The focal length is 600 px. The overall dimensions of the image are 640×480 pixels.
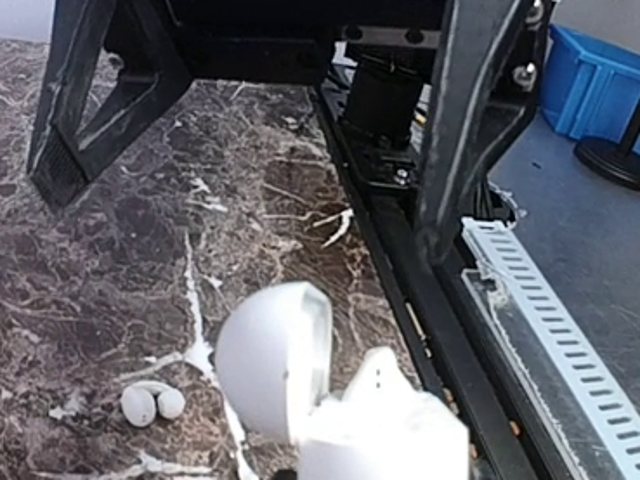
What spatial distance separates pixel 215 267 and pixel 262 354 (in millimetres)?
267

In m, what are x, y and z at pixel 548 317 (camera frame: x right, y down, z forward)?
(0.147, 0.053, 0.365)

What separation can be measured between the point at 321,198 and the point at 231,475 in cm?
24.3

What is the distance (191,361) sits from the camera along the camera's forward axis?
0.277 m

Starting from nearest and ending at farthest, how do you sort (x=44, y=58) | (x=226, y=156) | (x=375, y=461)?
(x=375, y=461)
(x=226, y=156)
(x=44, y=58)

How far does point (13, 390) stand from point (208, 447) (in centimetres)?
8.9

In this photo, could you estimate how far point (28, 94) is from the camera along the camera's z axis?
458 mm

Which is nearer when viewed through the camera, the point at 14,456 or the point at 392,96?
the point at 14,456

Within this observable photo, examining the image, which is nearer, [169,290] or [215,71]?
[215,71]

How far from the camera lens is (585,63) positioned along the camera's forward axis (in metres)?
0.636

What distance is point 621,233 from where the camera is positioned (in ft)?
1.642

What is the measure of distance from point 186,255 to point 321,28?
0.659ft

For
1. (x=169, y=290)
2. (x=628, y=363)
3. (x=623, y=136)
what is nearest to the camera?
(x=169, y=290)

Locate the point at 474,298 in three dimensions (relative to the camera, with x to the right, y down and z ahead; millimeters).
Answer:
(97, 38, 368)

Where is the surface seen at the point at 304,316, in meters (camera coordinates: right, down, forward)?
(-0.002, 0.011, 0.083)

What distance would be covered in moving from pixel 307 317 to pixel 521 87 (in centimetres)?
9.8

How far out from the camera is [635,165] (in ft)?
2.041

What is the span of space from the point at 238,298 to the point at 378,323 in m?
0.079

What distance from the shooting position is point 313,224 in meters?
0.403

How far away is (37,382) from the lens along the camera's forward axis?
0.788ft

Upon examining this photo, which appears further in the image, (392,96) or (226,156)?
(392,96)

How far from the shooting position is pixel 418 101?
50.5cm

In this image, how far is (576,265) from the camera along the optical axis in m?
0.428
